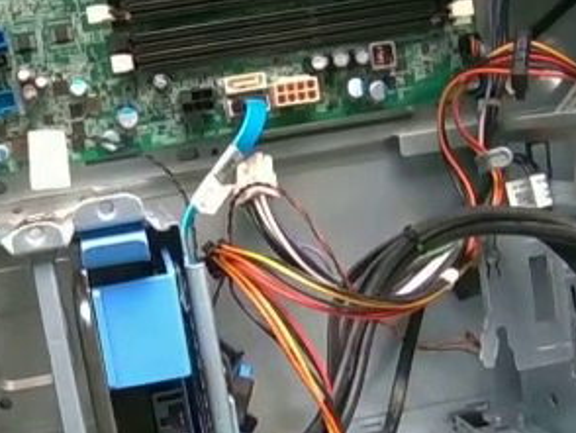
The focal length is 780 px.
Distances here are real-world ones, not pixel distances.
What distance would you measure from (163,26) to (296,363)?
0.490 feet

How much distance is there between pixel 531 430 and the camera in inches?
14.30

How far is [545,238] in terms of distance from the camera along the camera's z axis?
0.926 feet

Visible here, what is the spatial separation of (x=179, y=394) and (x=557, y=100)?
0.216 meters

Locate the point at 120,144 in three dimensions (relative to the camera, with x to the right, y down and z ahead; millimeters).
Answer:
(-71, -31, 324)

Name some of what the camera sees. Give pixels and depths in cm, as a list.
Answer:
- disk (136,328): 19.1 cm

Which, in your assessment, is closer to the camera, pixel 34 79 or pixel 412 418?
pixel 34 79

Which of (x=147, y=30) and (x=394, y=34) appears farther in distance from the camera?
(x=394, y=34)

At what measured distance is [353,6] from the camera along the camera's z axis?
1.113 feet

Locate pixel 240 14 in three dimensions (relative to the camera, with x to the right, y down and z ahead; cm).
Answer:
(-2.1, -8.5, 33.0)

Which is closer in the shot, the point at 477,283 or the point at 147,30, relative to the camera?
the point at 147,30

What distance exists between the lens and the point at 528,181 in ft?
1.079

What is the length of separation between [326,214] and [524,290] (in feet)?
0.298

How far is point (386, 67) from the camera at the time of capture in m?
0.344

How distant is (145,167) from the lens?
1.104ft

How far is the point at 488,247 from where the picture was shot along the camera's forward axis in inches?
12.53

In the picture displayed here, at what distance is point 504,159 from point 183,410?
185 millimetres

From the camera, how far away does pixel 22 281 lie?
13.14 inches
